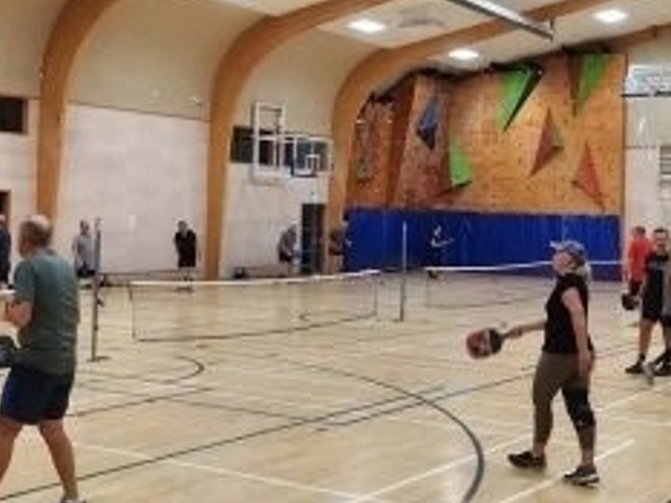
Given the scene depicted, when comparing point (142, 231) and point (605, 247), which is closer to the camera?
point (142, 231)

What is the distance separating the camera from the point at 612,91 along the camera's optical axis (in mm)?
38094

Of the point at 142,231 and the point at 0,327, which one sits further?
the point at 142,231

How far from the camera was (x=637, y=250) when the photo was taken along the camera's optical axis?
1893 cm

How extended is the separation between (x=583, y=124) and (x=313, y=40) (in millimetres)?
10411

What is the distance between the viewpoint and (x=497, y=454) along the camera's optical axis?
947 centimetres

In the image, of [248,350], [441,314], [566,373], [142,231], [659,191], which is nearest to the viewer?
[566,373]

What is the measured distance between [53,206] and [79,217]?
116 cm

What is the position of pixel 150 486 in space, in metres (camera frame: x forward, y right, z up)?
(8.02, -1.29, -1.63)

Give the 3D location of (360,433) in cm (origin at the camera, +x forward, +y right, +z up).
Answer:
(1024, 22, -160)

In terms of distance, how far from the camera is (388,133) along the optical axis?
132 feet

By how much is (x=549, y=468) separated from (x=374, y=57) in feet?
93.5

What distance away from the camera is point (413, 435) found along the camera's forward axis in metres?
10.2

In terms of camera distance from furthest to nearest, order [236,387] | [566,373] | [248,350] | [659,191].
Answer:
[659,191] → [248,350] → [236,387] → [566,373]

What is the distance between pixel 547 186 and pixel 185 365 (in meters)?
26.9

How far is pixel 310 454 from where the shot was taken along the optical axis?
9.28 m

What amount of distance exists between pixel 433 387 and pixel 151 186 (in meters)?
17.7

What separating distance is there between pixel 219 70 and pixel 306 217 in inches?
254

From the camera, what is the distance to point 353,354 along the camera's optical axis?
16.1m

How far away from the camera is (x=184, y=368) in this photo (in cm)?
1408

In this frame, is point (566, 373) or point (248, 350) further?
point (248, 350)

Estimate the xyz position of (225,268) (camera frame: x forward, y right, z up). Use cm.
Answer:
(3203, -306, -48)

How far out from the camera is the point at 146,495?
7.74 meters
